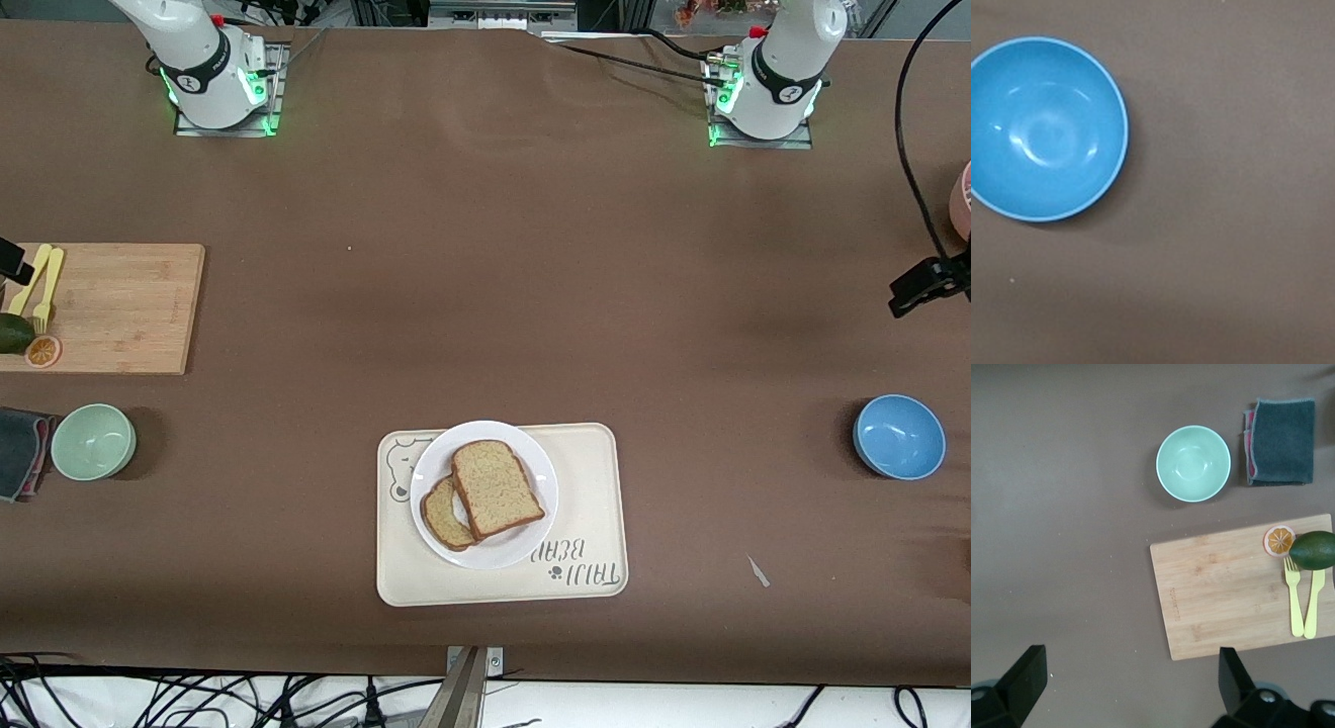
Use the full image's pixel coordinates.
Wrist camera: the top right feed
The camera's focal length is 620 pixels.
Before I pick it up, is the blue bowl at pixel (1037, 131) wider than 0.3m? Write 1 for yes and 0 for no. 0
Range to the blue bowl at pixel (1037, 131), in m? 0.497m
